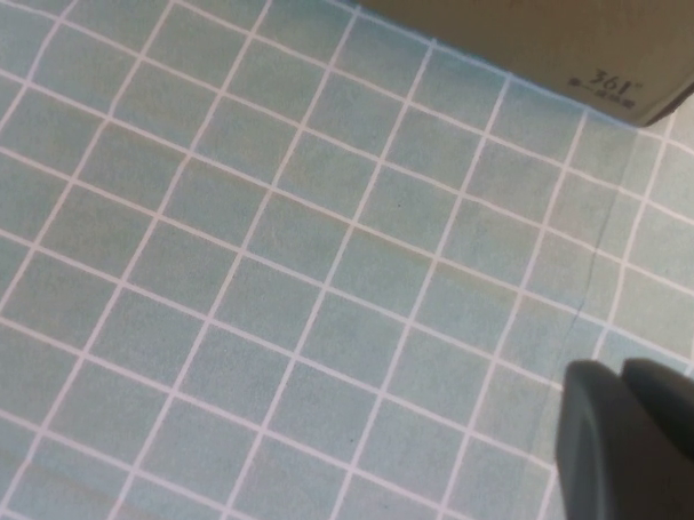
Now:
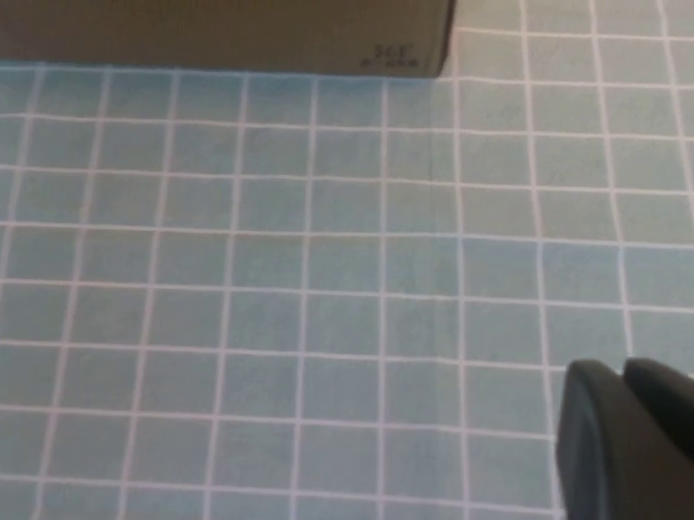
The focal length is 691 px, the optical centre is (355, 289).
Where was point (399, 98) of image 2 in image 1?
[595, 136]
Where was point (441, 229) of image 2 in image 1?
[591, 308]
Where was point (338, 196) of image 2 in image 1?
[489, 225]
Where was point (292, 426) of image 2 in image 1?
[354, 472]
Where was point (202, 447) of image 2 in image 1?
[249, 458]
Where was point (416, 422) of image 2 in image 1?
[492, 519]
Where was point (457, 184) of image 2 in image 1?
[624, 262]
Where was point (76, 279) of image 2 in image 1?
[168, 212]
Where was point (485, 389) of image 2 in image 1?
hidden
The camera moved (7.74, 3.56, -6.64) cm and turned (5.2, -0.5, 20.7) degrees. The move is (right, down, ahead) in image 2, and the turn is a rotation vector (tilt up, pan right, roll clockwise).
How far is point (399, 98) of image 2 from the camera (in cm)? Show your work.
Match in image 1: (595, 136)
Lens distortion: small
Without the rotation = (595, 136) rotated by (-5.2, 0.5, -20.7) degrees = (539, 125)
Shift in x = 539 - 399 = 140 px
Pixels from centre = 539 - 355 = 184 px
Depth = (focal length * move right - pixels from centre * move ahead) / shift = (691 * 7.74 - 184 * (-6.64)) / 140 = (5348.34 - (-1221.76)) / 140 = 6570.1 / 140 = 46.9 cm
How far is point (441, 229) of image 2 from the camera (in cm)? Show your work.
Match in image 1: (591, 308)
Lens distortion: small
Without the rotation = (591, 308) rotated by (-5.2, 0.5, -20.7) degrees = (601, 283)
Shift in x = 601 - 441 = 160 px
Pixels from centre = 601 - 355 = 246 px
Depth = (focal length * move right - pixels from centre * move ahead) / shift = (691 * 7.74 - 246 * (-6.64)) / 160 = (5348.34 - (-1633.44)) / 160 = 6981.78 / 160 = 43.6 cm
